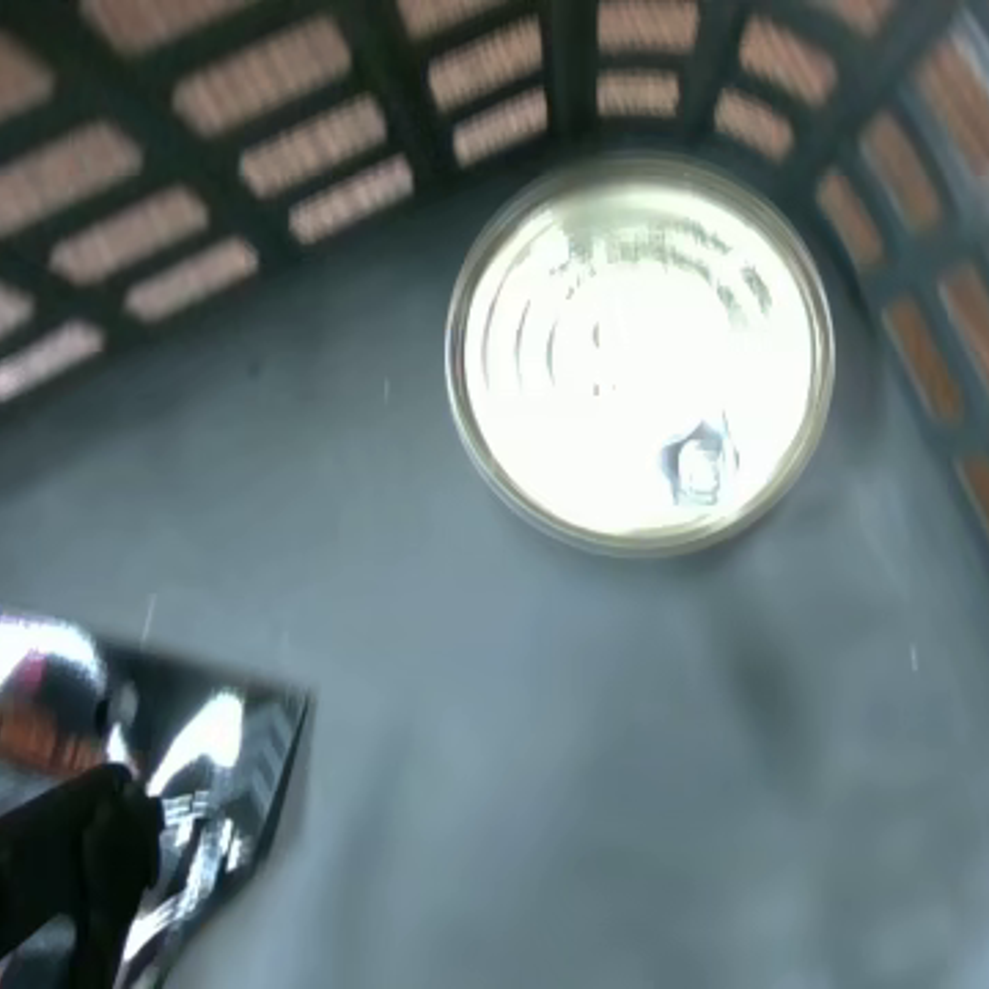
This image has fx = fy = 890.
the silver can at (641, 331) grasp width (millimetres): 84
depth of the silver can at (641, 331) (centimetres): 19.8
